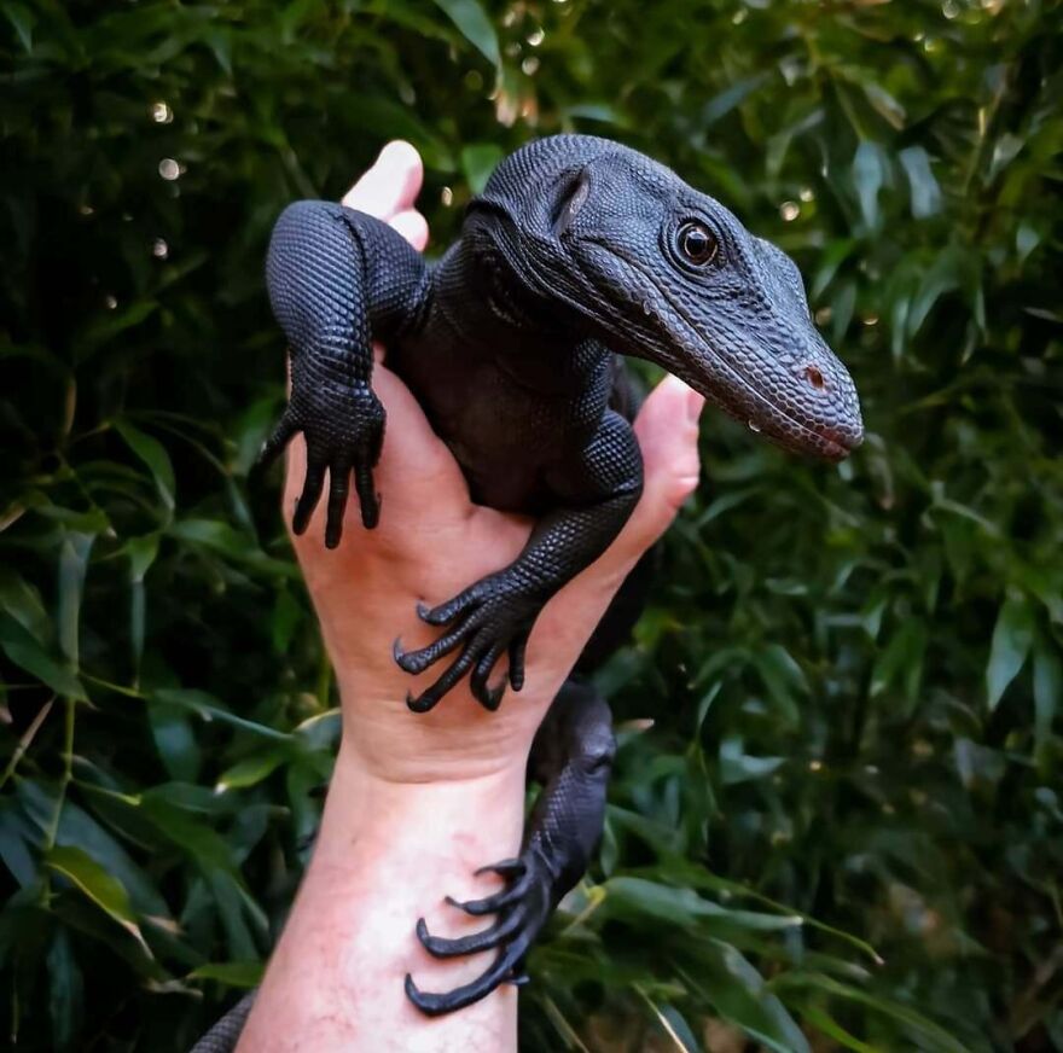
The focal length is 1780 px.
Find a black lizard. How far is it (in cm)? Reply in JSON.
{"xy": [542, 419], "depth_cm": 48.8}
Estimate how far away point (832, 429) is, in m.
0.41
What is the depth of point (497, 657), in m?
0.50
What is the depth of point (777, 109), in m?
0.69
